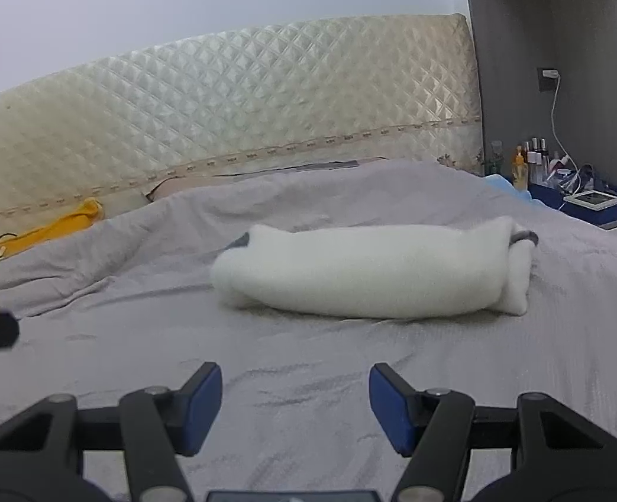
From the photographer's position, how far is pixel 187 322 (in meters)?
0.582

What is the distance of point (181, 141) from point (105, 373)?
0.814 meters

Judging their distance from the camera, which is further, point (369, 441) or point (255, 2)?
point (255, 2)

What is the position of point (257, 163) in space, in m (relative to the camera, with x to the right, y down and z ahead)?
(-0.140, -0.240, 1.185)

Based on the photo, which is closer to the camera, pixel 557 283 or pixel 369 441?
pixel 369 441

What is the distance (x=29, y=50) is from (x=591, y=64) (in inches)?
70.82

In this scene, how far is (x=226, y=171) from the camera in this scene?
1.176m

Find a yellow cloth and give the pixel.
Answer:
(8,250)

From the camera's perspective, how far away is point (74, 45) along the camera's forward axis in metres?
1.062

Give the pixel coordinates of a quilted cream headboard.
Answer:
(197, 119)

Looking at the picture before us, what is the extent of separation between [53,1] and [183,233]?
90.1 cm

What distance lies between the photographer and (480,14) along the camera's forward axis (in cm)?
123.2

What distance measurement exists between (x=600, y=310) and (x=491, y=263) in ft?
0.492

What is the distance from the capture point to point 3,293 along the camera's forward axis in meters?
0.738

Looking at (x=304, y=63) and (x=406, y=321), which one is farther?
(x=304, y=63)

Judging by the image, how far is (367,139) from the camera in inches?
48.26

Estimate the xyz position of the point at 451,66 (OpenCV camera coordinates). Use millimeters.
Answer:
(447, -578, 1236)

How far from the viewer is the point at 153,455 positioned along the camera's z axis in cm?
6.7

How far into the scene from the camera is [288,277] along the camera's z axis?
572 millimetres
